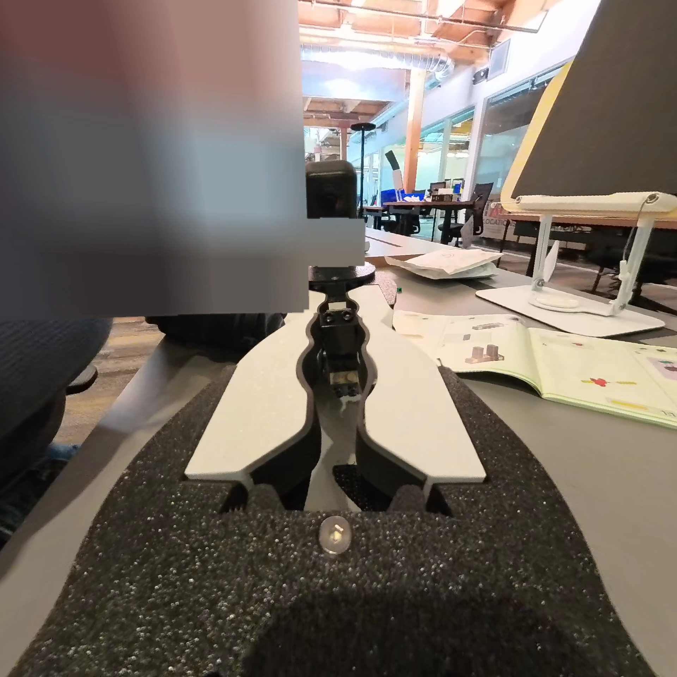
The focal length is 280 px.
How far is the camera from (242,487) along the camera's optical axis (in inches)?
2.44

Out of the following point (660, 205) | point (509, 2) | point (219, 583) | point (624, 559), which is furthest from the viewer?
point (509, 2)

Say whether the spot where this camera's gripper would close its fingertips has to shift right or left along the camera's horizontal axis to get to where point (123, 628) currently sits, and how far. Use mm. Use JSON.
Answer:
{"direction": "left", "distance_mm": 30}

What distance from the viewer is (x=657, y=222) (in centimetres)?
124.8

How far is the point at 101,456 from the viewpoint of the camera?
21.1 centimetres

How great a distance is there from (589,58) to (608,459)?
0.586 m

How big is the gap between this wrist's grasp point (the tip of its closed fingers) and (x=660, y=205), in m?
0.427

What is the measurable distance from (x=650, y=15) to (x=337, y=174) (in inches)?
20.32

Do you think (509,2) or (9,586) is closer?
(9,586)

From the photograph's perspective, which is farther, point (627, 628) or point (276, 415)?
point (627, 628)

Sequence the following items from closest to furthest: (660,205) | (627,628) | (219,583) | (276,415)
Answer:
(219,583) → (276,415) → (627,628) → (660,205)

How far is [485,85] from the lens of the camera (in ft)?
15.487

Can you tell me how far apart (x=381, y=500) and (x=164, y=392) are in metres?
0.229

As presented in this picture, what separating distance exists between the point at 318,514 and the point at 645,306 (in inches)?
113.08

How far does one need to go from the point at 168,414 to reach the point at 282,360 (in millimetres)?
212

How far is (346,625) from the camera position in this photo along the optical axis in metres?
0.040

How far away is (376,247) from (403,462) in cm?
96.0

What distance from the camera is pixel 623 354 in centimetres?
33.0

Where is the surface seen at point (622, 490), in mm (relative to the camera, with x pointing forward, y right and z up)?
(180, 180, -96)

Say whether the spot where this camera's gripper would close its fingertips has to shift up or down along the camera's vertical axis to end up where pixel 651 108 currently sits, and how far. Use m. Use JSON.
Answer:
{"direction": "up", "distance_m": 0.271}

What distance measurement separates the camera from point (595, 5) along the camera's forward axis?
3159mm

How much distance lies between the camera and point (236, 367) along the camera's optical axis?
94mm

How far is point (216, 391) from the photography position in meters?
0.083

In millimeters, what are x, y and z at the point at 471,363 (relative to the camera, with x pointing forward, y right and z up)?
(299, 141, -26)

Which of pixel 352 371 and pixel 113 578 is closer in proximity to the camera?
pixel 113 578

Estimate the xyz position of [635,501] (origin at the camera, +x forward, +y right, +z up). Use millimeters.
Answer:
(173, 182, -100)

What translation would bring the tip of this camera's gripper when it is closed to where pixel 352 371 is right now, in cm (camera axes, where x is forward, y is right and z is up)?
(0.2, 0.7, -2.7)
